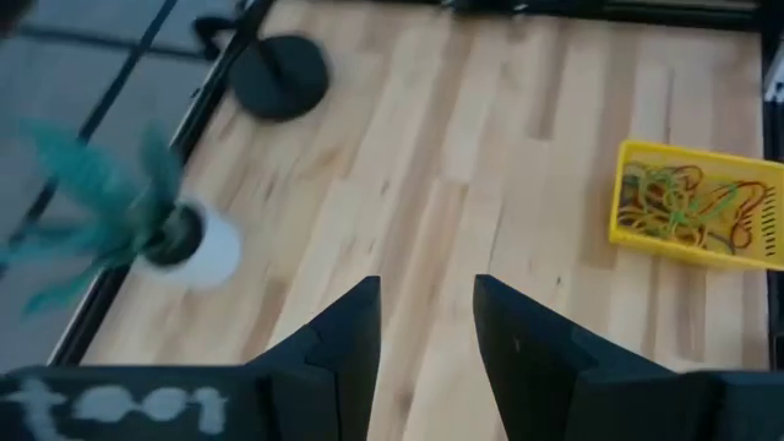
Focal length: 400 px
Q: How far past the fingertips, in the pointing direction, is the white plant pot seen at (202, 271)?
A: 30.6 centimeters
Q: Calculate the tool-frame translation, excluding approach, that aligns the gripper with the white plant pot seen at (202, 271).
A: 22.9 centimeters left, 14.7 centimeters down
